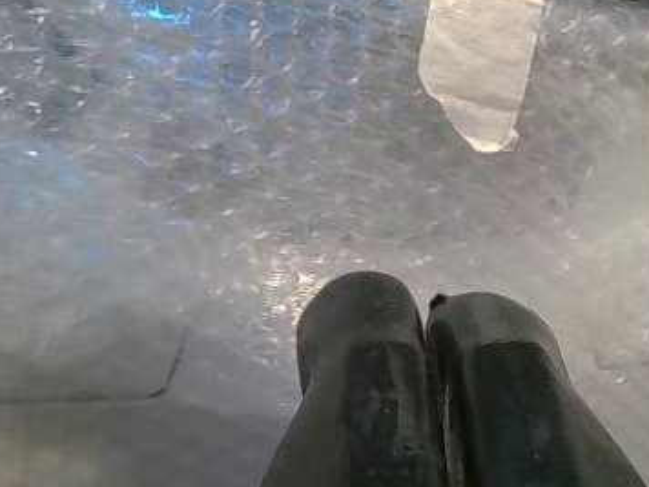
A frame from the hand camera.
Which object, the spot at [370, 303] or the spot at [628, 73], has more distance to the camera?
Answer: Probably the spot at [628, 73].
I'd like the distance from the camera to the spot at [51, 183]. No need to be exact.
Answer: The depth is 15 centimetres.
Give the depth of the spot at [467, 59] relative to the camera. No need to be exact.
Answer: The depth is 17 centimetres.
Looking at this photo, what's the depth of the spot at [22, 128]? No need to be exact.
Answer: The depth is 14 centimetres.
